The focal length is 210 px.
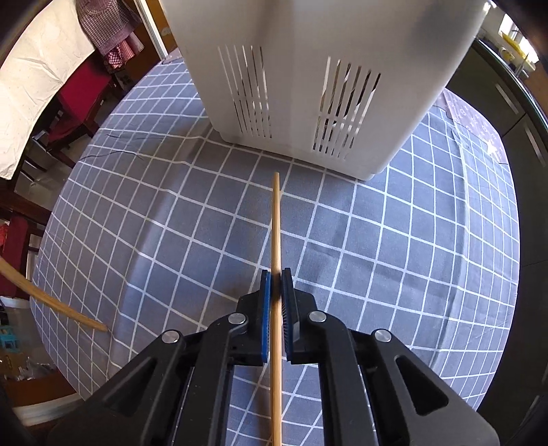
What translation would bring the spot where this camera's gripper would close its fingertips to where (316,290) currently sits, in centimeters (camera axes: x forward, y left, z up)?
(0.4, -2.8, -0.6)

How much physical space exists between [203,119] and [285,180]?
0.11m

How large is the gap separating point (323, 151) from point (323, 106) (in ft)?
0.13

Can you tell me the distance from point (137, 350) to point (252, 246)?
13.4cm

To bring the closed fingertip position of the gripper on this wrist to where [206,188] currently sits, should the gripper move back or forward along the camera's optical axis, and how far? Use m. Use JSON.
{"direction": "forward", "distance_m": 0.029}

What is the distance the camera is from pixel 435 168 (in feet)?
0.50

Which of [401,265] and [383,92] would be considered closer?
[383,92]

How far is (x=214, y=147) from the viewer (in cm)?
16.8

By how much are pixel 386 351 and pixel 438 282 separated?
118mm

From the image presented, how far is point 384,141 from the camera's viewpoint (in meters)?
0.10

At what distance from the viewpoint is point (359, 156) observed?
0.12 meters

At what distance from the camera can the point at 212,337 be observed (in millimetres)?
67

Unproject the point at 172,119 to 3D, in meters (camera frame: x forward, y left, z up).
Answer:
(0.185, 0.105, 0.113)

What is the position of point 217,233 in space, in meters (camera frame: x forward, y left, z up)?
(0.148, 0.039, -0.005)

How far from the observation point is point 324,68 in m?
0.07

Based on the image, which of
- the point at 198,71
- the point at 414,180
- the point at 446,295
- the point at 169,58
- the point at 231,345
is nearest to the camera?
the point at 231,345

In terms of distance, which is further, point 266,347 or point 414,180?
point 414,180

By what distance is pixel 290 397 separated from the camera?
0.371ft

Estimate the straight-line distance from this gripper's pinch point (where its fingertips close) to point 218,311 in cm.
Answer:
4.4

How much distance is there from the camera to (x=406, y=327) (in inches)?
4.74

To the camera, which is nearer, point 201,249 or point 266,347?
point 266,347

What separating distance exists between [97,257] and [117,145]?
0.13 m

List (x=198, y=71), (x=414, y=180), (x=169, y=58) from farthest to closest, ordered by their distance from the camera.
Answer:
(x=169, y=58) → (x=414, y=180) → (x=198, y=71)

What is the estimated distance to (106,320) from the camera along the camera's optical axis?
13.2 cm

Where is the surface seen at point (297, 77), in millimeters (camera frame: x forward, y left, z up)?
(82, -12, 71)

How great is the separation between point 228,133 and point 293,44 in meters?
0.10

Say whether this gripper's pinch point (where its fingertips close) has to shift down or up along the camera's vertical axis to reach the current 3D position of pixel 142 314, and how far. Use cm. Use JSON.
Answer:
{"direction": "down", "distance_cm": 3.3}
